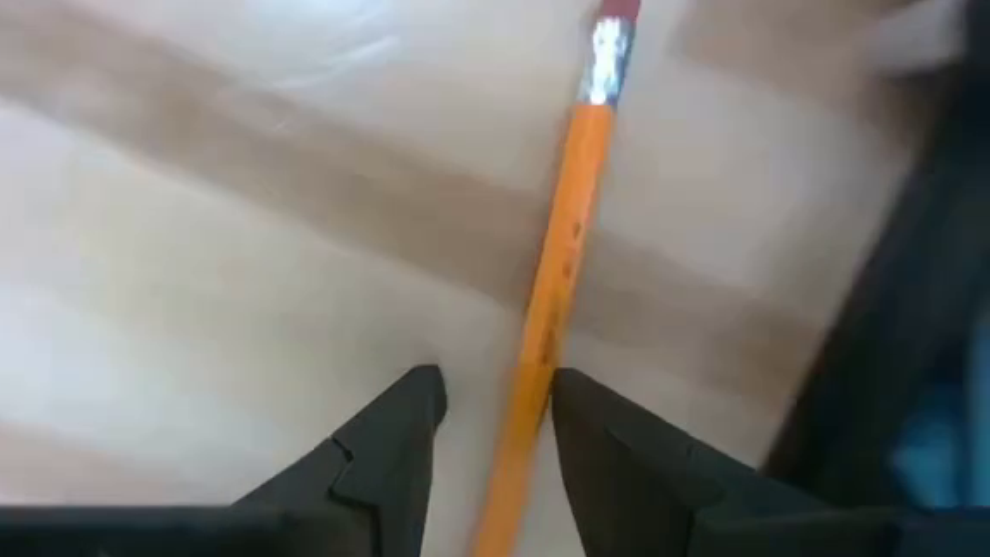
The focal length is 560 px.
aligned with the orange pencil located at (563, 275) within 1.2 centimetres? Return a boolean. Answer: false
